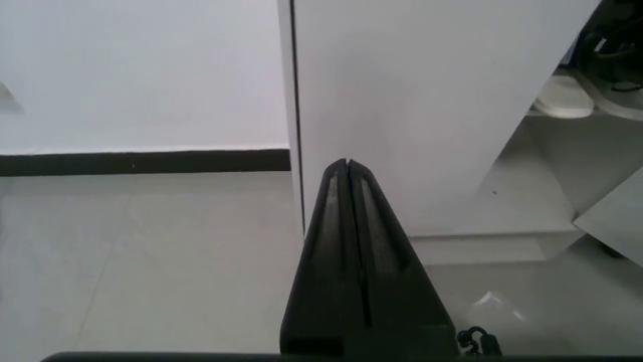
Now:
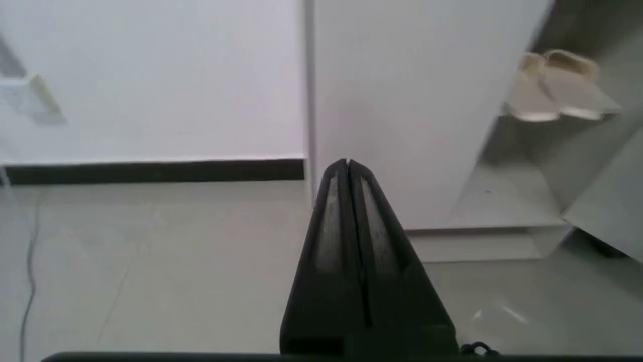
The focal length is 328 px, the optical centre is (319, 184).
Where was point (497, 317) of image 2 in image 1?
[496, 326]
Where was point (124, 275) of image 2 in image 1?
[96, 277]
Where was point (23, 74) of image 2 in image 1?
out of view
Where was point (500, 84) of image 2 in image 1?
[524, 88]
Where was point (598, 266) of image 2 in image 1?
[606, 270]
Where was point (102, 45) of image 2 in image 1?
[49, 20]
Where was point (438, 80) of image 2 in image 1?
[447, 83]
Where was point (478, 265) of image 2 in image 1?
[478, 269]
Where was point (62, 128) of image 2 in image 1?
[17, 115]
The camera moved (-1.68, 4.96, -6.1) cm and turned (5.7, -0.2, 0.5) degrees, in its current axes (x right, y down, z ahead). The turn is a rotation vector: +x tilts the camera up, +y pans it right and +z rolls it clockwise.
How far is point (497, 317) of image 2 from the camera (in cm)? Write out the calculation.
Match in image 1: (496, 326)
Lens distortion: small
Without the rotation = (496, 326) rotated by (-5.7, 0.2, -0.5) degrees = (508, 365)
Disparity in y = 365 - 317 = 48 px
Pixels from centre = 365 - 184 = 181 px
Depth = (focal length · move down - pixels from centre · move ahead) / disparity = (328 · 4.96 - 181 · (-6.1)) / 48 = (1626.88 - (-1104.1)) / 48 = 2730.98 / 48 = 56.9 cm
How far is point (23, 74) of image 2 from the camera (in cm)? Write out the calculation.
Match in image 1: out of view, so can't triangulate
Depth by eye ≈ 54.3 cm
